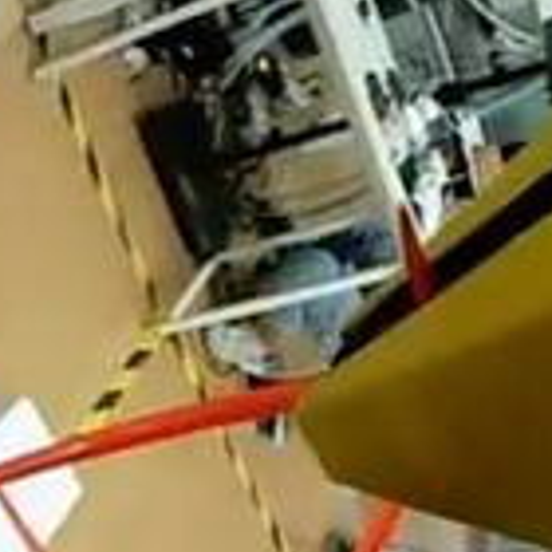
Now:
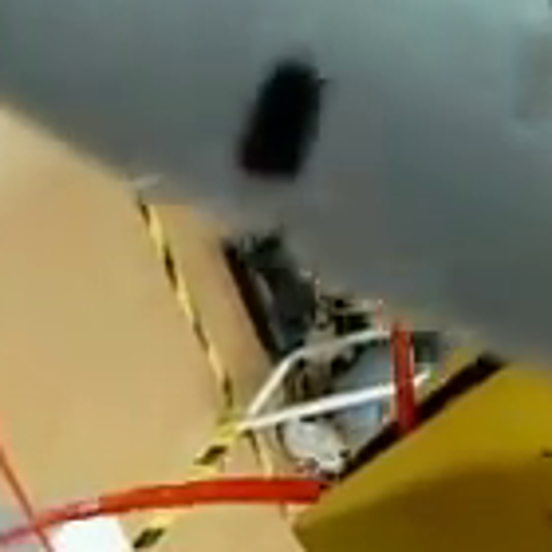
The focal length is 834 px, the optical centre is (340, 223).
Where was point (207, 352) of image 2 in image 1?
[130, 254]
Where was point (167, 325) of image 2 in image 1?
[92, 226]
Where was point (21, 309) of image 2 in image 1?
out of view
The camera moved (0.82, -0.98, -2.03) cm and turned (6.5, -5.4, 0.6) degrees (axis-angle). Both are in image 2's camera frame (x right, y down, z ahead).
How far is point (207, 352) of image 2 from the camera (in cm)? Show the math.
In image 1: (130, 254)
Lens distortion: small
Without the rotation = (130, 254) rotated by (-6.5, 5.4, -0.6) degrees = (211, 350)
Disparity in x = 211 - 207 = 4 px, too small to triangulate
Depth ≈ 216.5 cm
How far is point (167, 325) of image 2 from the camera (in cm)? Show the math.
In image 1: (92, 226)
Lens distortion: too large to triangulate
Depth ≈ 204.7 cm
